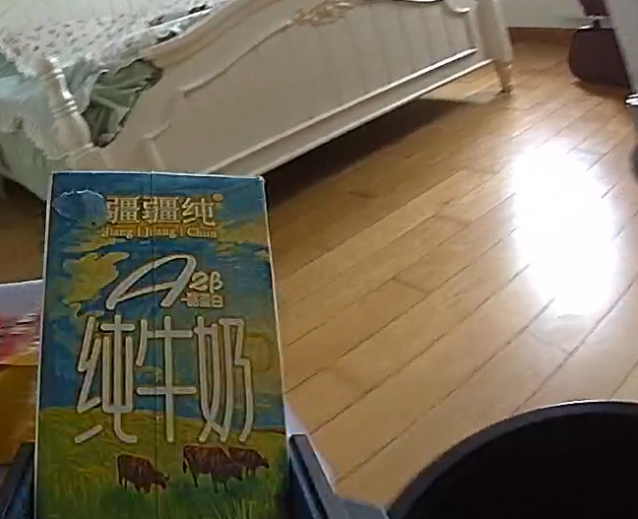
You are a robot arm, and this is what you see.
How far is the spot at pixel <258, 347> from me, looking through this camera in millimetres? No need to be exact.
About 113 mm.
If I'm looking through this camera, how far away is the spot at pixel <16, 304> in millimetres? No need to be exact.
About 385 mm.
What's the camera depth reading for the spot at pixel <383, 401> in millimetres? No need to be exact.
About 1039 mm.
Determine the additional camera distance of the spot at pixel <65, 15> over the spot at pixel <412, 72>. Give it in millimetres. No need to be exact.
About 940 mm.
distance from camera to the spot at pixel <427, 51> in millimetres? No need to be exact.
About 2161 mm.
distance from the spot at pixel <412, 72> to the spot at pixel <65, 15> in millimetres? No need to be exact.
About 2119 mm.
